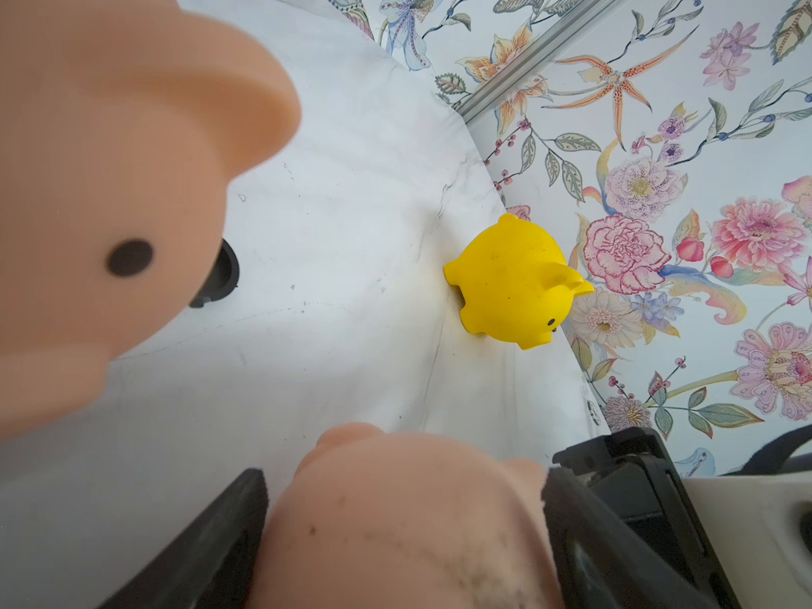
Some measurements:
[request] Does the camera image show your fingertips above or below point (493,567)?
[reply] above
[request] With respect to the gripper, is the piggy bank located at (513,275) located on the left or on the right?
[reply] right
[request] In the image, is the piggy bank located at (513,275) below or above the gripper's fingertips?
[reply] above
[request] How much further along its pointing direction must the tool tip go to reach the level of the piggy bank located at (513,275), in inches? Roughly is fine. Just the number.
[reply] 8
